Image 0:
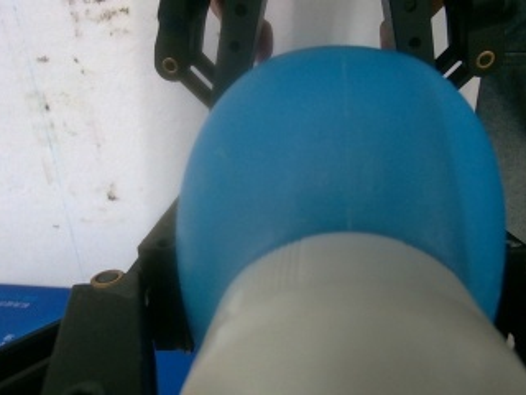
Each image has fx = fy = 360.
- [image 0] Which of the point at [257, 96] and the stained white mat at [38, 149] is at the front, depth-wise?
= point at [257, 96]
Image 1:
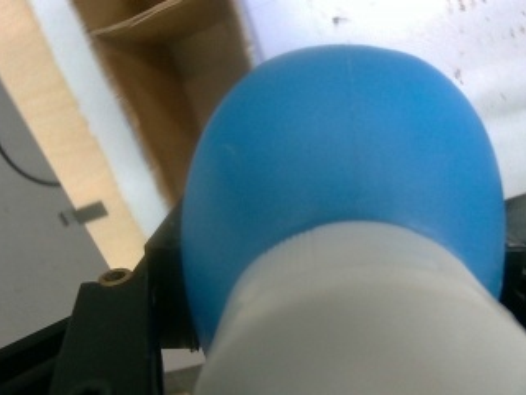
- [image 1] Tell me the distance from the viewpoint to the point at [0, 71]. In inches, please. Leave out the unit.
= 16.8
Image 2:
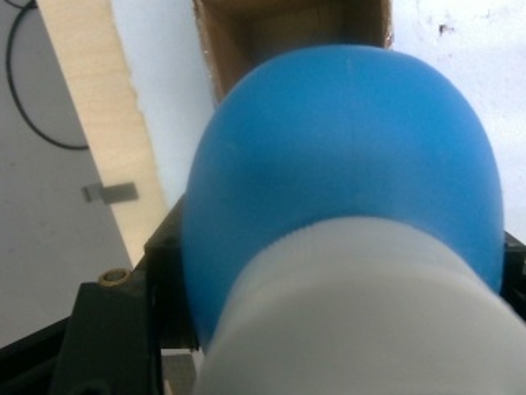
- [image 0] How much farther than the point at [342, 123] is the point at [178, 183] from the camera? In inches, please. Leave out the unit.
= 7.5
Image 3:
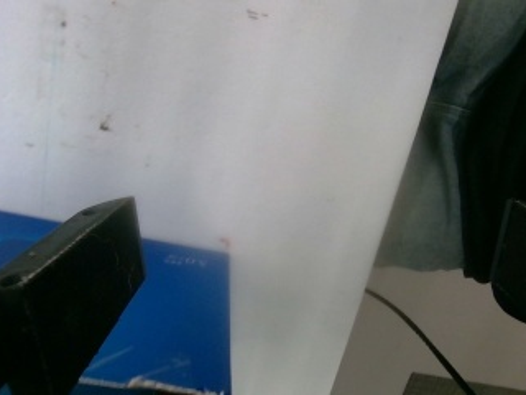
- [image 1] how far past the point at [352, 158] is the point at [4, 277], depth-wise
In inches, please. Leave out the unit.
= 47.2
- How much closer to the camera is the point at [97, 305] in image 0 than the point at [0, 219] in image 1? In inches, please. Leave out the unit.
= 44.4
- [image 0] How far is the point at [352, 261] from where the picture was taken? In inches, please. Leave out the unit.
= 2.5
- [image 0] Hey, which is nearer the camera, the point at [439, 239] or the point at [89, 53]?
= point at [439, 239]
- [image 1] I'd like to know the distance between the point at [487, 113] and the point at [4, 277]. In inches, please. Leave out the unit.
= 59.1
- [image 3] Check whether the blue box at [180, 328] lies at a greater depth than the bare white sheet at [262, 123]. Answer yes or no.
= No.
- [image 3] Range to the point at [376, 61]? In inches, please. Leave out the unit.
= 11.5
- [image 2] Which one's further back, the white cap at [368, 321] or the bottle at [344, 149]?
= bottle
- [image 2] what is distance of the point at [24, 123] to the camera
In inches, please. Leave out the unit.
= 42.7
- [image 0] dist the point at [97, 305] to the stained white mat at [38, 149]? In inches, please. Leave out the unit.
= 9.4
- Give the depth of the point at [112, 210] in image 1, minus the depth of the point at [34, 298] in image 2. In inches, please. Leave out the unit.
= -32.9
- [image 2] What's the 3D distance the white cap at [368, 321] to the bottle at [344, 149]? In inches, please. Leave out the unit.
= 1.5
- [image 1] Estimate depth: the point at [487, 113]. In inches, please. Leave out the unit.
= 15.3
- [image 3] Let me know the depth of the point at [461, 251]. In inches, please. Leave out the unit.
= 17.9
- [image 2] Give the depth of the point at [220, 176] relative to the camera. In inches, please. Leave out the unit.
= 3.4
